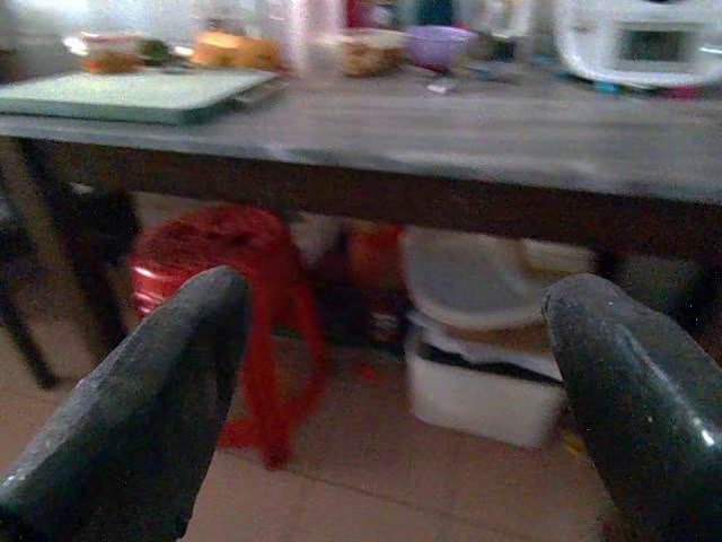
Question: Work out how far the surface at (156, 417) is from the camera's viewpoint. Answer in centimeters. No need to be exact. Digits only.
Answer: 6

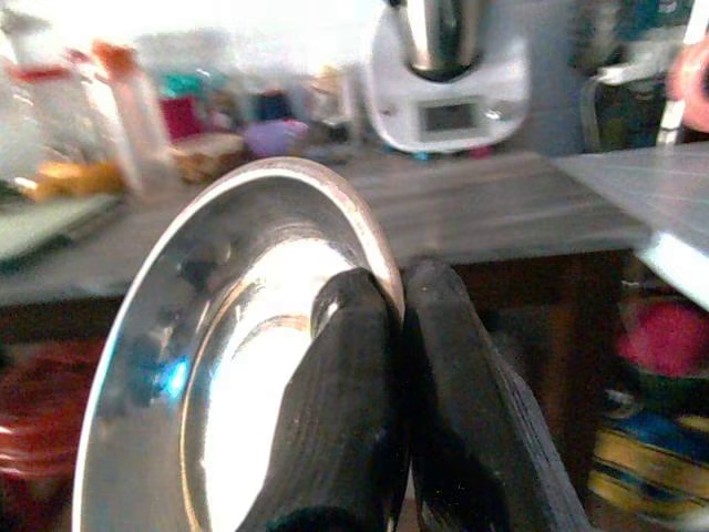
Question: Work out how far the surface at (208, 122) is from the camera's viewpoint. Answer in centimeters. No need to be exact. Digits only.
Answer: 104

